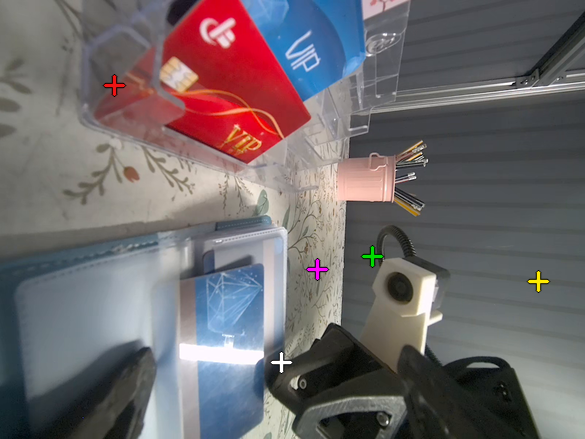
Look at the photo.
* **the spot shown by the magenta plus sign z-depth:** 15.8 inches
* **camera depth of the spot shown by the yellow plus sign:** 25.1 inches
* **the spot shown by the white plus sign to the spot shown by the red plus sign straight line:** 6.2 inches
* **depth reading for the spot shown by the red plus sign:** 2.6 inches
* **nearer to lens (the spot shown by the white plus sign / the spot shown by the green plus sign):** the spot shown by the white plus sign
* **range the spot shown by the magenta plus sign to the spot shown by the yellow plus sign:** 23.7 inches
